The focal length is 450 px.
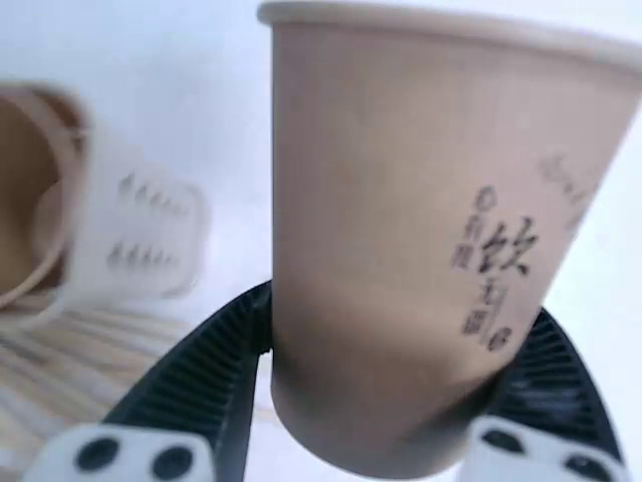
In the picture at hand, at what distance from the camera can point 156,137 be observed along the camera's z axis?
30.3cm

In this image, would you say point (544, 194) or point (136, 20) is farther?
point (136, 20)

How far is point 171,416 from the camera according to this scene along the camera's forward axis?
0.08 metres

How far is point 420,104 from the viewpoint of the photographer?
0.07m

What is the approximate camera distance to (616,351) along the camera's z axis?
294 mm

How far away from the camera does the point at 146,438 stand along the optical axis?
0.07m

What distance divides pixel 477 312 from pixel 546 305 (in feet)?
0.81

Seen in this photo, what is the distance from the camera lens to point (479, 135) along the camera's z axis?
0.07 m

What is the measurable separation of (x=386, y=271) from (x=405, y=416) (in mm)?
35

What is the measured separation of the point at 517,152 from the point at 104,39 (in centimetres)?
32.0

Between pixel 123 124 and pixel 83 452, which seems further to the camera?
pixel 123 124

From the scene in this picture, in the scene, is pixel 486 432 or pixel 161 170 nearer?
pixel 486 432

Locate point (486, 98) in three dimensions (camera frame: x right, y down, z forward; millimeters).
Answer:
(24, -19, 65)

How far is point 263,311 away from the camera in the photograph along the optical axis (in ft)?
0.39

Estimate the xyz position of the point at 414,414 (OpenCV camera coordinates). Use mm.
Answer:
(21, 38, 96)

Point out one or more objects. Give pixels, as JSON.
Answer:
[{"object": "basket", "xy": [141, 242]}]

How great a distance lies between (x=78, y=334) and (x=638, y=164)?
1.265 feet

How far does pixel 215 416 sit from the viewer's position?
0.09 metres
